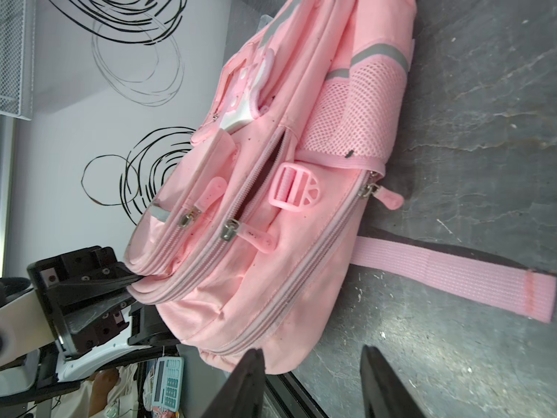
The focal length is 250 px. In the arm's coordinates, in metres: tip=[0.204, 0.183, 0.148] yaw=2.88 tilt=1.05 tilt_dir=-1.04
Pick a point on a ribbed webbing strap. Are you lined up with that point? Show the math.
Ribbed webbing strap: pixel (454, 281)
Going straight down, the gripper lands at: (456, 313)
Error right in the image ≈ 0.003 m
Error up in the image ≈ 0.021 m
Image right, in the arm's axes = (cos(yaw), sin(yaw)) = (cos(2.88), sin(2.88)) = (-0.966, 0.259)
Image up, in the arm's axes = (-sin(yaw), cos(yaw)) = (-0.259, -0.966)
Move = error right · image right + error up · image up = 0.003 · (-0.966, 0.259) + 0.021 · (-0.259, -0.966) = (-0.008, -0.020) m
Target = tip + move = (0.204, 0.183) + (-0.008, -0.020) = (0.196, 0.163) m
Length of the move = √((-0.008)² + (-0.020)²) = 0.022 m
Lined up (within 0.02 m)? 0.022 ≥ 0.02, so no
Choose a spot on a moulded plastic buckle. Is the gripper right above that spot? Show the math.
Moulded plastic buckle: pixel (295, 186)
Going straight down, the gripper lands at: (456, 313)
Error right in the image ≈ -0.065 m
Error up in the image ≈ 0.088 m
Image right, in the arm's axes = (cos(yaw), sin(yaw)) = (cos(2.88), sin(2.88)) = (-0.966, 0.259)
Image up, in the arm's axes = (-sin(yaw), cos(yaw)) = (-0.259, -0.966)
Move = error right · image right + error up · image up = -0.065 · (-0.966, 0.259) + 0.088 · (-0.259, -0.966) = (0.040, -0.102) m
Target = tip + move = (0.204, 0.183) + (0.040, -0.102) = (0.244, 0.081) m
Length of the move = √(0.040² + (-0.102)²) = 0.110 m
Lined up (within 0.02 m)? 0.110 ≥ 0.02, so no
